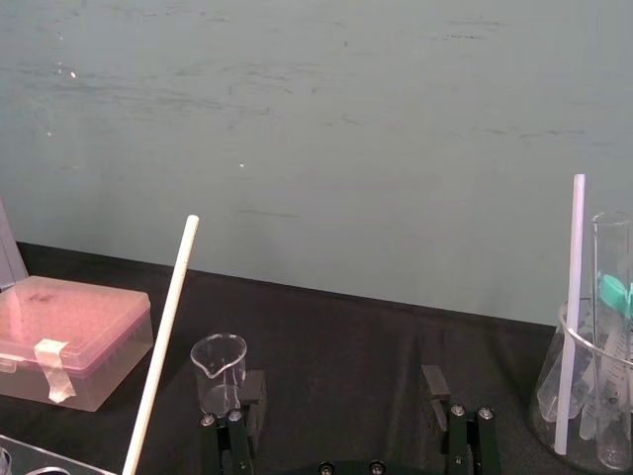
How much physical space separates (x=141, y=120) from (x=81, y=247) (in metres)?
0.35

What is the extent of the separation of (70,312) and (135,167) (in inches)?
20.49

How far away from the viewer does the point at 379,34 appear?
22.58 inches

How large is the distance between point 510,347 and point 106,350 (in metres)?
0.35

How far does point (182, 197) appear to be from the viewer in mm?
759

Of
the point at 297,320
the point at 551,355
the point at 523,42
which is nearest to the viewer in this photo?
the point at 551,355

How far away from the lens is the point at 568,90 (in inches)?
21.69

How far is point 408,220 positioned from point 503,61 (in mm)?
276

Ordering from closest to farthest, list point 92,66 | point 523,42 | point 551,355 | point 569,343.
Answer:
point 569,343
point 551,355
point 523,42
point 92,66

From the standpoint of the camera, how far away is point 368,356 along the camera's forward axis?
354 mm

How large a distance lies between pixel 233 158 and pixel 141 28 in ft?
0.84

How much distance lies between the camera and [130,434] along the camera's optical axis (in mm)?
270

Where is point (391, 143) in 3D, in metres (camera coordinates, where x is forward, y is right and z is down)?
(0.635, 0.115, -0.163)

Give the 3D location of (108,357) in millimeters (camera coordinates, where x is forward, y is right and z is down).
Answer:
(285, -157, 84)

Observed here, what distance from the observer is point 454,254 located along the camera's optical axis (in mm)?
688

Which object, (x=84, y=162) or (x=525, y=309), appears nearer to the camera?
(x=525, y=309)

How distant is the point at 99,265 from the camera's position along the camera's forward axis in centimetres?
47.6

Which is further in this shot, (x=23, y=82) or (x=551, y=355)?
(x=23, y=82)

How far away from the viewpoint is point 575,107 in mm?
558

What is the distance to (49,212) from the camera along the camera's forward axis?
842 millimetres

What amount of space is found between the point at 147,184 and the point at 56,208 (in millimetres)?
242

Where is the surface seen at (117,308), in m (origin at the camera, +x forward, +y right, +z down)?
(0.308, -0.162, 0.051)
